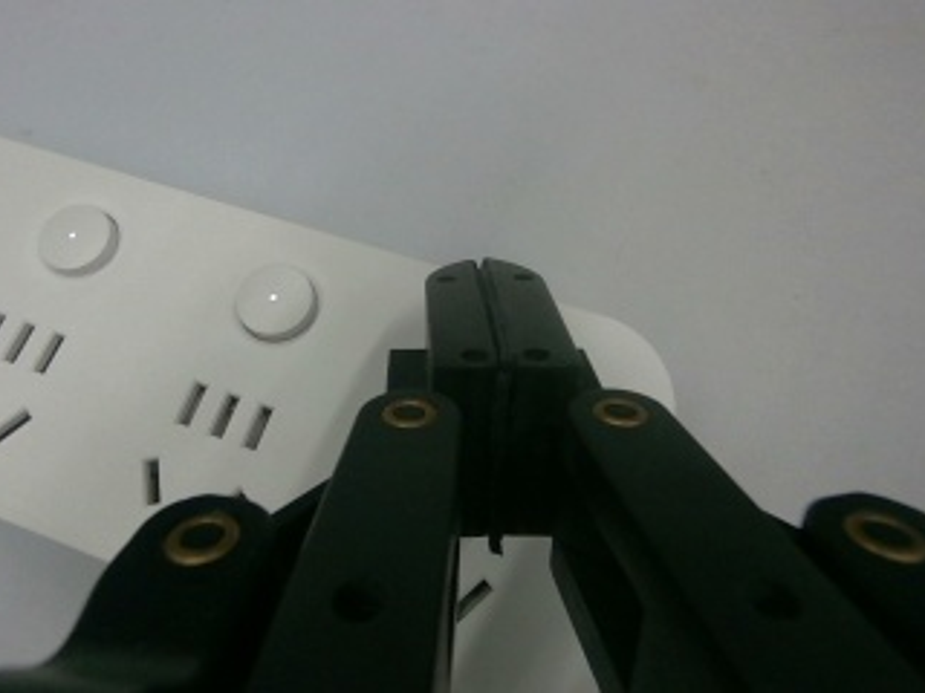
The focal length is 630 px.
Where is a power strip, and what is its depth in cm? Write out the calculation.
Location: (114, 391)
Edge pixels: (30, 531), (134, 179)
Apparent size = √((134 - 30)² + (531 - 179)²) = 367 px
True size ≈ 6.8 cm
Distance from the camera = focal length × true size / apparent size = 630 × 6.8 / 367 = 11.7 cm
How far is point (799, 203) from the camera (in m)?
0.154
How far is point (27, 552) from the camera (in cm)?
13.1
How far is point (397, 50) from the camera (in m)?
0.174
